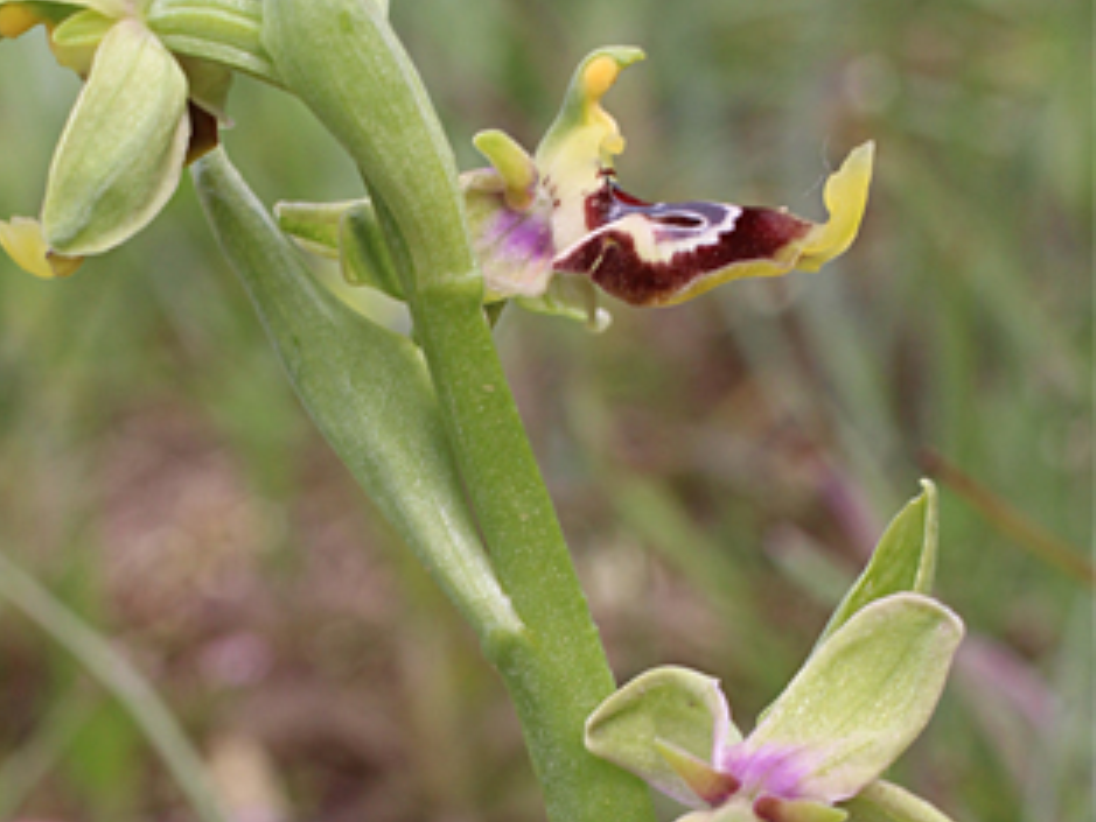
- Measure how far the hairy flower lip seen at (625, 225) and the spot at pixel (887, 820) are from each other.
(a) 0.8 in
(b) 1.2 in
(c) 0.5 in
- (b) 1.2 in
- How far off is the hairy flower lip seen at (625, 225) from whoever took this picture?
(a) 5.1 in
(b) 2.7 in
- (a) 5.1 in
- the depth at the spot at pixel (386, 351)?
(a) 3.4 in
(b) 5.2 in
- (b) 5.2 in
- Estimate depth: the spot at pixel (796, 743).
(a) 2.3 in
(b) 4.8 in
(c) 10.0 in
- (b) 4.8 in
- Report the depth value at the spot at pixel (863, 781).
(a) 4.7 in
(b) 6.7 in
(c) 9.4 in
- (a) 4.7 in
- If you stretched a string from the spot at pixel (863, 781) straight to the spot at pixel (386, 351), how long would it be?
(a) 1.3 in
(b) 0.8 in
(c) 0.5 in
- (a) 1.3 in
- Say the depth of the spot at pixel (887, 820).
(a) 1.3 in
(b) 4.8 in
(c) 2.5 in
(d) 9.5 in
- (b) 4.8 in
